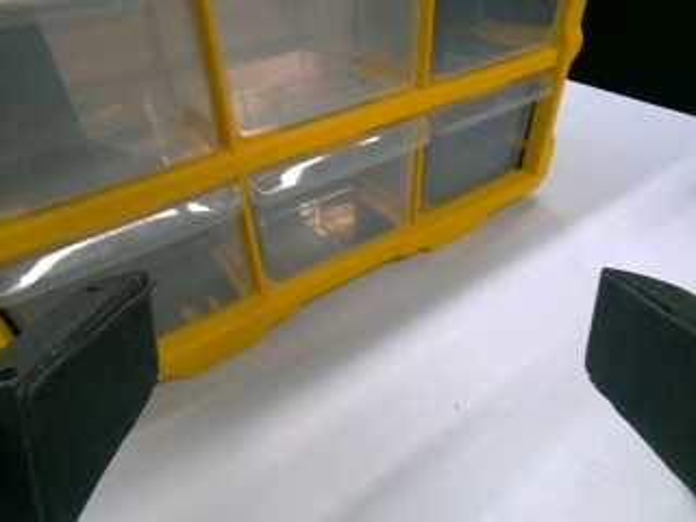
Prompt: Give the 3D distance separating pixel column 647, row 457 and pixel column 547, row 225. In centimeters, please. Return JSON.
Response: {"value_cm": 18.8}

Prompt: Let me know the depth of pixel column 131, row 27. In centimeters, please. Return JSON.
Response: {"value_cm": 17.1}

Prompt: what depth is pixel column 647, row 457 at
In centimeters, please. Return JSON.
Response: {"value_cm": 22.8}

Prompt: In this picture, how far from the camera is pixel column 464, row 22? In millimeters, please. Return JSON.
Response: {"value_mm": 270}

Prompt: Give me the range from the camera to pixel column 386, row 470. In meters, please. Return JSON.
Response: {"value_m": 0.224}

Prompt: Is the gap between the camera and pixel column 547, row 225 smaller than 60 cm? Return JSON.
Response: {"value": true}

